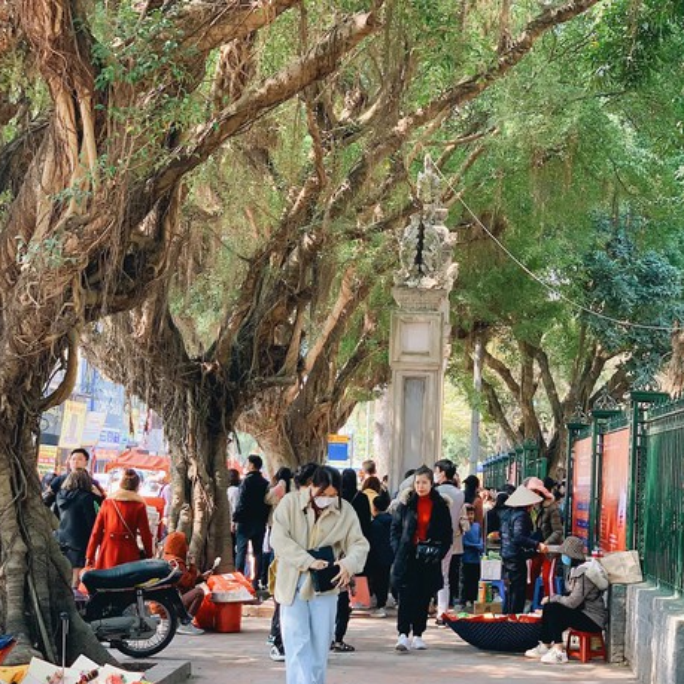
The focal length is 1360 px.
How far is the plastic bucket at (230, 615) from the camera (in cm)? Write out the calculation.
Edge pixels: (228, 601), (228, 633)
Actual size: about 32.7 cm
Size in pixels = 633 - 601 = 32 px
Depth = focal length * actual size / size in pixels = 1360 * 32.7 / 32 = 1389.8 cm
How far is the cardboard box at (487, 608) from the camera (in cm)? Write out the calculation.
Edge pixels: (473, 608), (501, 607)
Actual size: about 33.9 cm
Size in pixels = sqrt((501 - 473)^2 + (608 - 607)^2) = 28 px
Depth = focal length * actual size / size in pixels = 1360 * 33.9 / 28 = 1646.6 cm
